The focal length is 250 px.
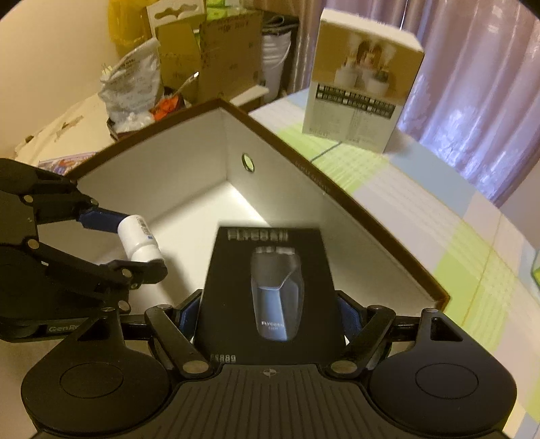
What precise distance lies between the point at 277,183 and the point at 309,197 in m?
0.037

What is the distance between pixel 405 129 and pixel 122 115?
1238mm

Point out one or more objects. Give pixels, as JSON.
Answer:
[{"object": "black shaver carton", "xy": [270, 290]}]

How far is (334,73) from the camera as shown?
250 mm

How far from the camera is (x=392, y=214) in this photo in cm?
27.4

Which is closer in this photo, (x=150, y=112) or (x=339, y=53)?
(x=339, y=53)

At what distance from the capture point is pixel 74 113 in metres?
0.875

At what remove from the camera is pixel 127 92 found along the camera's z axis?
69.1cm

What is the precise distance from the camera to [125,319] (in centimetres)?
7.7

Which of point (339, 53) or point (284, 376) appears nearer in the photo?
point (284, 376)

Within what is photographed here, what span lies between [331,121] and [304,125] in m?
0.039

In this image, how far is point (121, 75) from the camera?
24.87 inches

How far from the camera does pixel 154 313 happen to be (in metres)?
0.083

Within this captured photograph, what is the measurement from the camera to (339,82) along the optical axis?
25.9cm

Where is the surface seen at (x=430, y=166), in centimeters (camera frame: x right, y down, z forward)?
(25.9, -10.1, 33.0)

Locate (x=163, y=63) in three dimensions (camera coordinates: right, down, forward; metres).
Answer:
(-0.407, -0.650, 0.768)

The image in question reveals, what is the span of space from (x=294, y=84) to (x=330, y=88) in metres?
0.671
